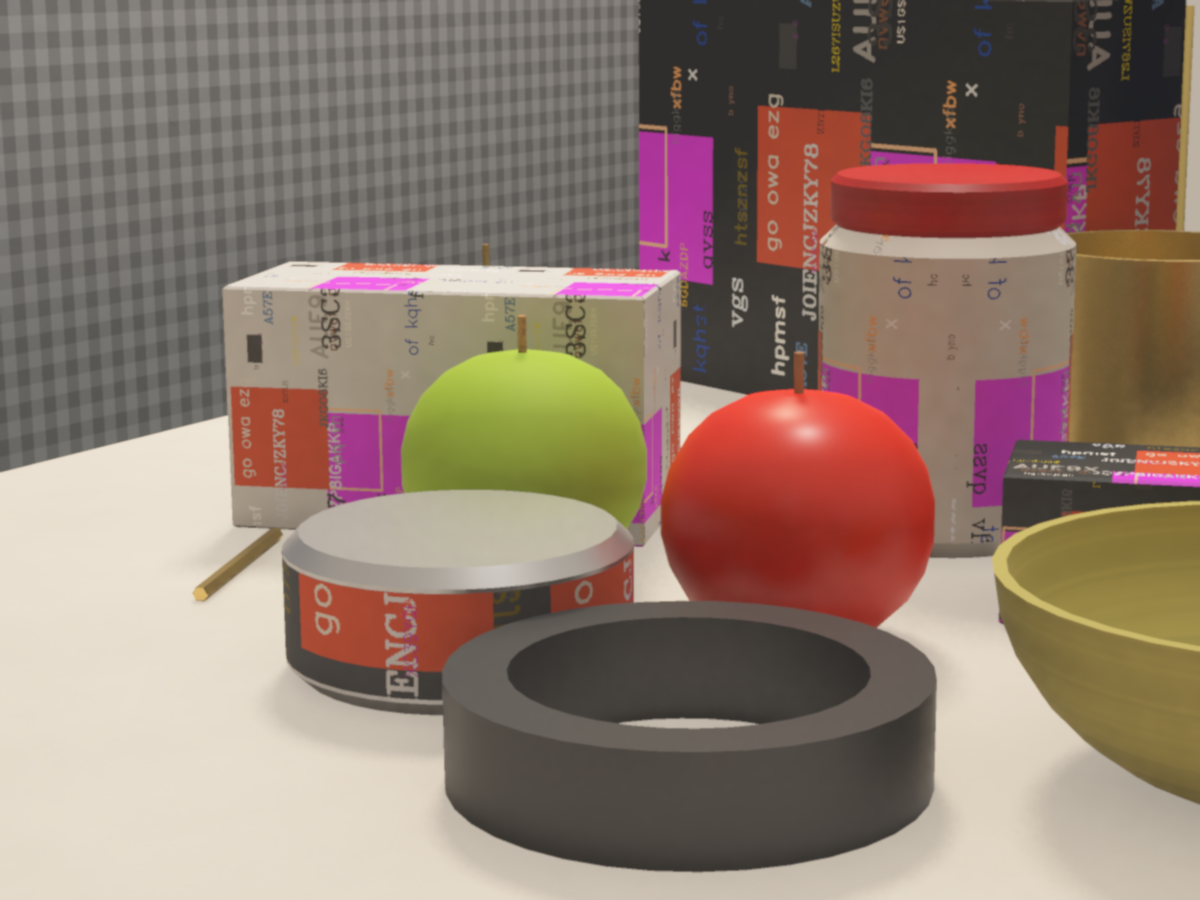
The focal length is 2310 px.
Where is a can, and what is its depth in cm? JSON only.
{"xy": [436, 584], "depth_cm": 51.9}
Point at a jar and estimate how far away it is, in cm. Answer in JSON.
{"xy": [952, 322], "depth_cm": 64.1}
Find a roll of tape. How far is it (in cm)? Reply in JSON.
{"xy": [689, 774], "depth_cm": 43.4}
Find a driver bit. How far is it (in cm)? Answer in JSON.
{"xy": [237, 564], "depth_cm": 64.8}
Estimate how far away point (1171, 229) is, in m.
0.807
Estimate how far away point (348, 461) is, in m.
0.690
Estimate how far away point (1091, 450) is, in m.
0.614
